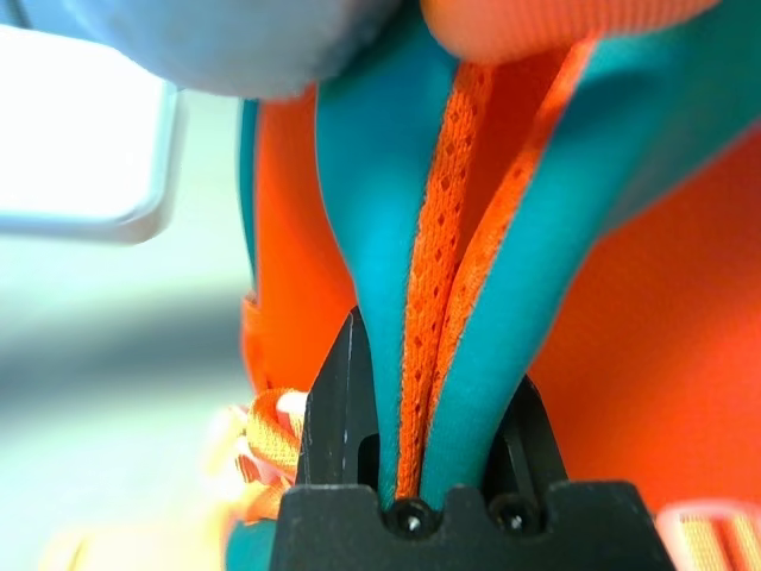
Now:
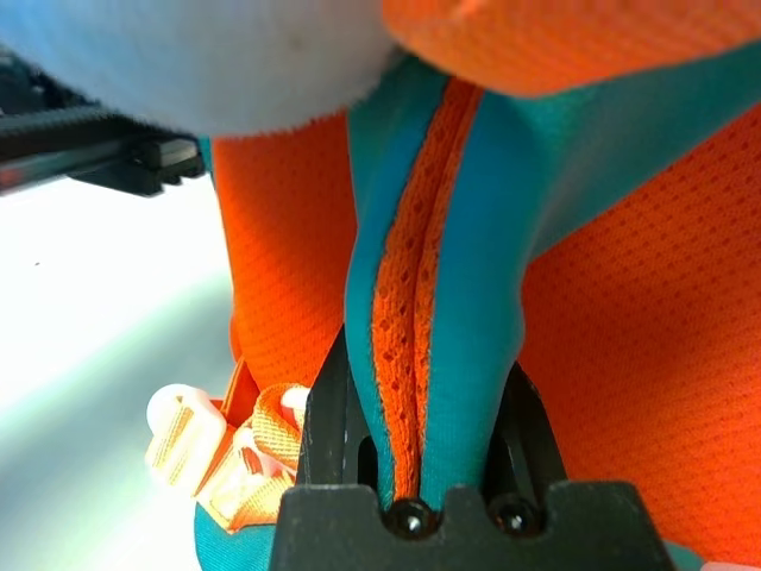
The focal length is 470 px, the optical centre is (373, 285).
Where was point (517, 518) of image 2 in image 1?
on the gripper
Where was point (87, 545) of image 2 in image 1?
out of view
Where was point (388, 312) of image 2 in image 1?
moved
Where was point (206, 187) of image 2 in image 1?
[41, 298]
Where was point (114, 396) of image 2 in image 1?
out of view
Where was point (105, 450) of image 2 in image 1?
out of view
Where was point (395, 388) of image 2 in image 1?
moved
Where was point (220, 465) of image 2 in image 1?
out of view
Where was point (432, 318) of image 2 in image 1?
moved
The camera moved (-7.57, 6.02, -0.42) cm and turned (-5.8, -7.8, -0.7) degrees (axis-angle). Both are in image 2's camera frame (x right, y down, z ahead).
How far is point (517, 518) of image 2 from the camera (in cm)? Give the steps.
Match in image 1: it moves with the camera, so can't triangulate
Depth by eye ≈ 6.2 cm
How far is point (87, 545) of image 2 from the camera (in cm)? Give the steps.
Match in image 1: out of view, so can't triangulate
Depth by eye ≈ 20.6 cm
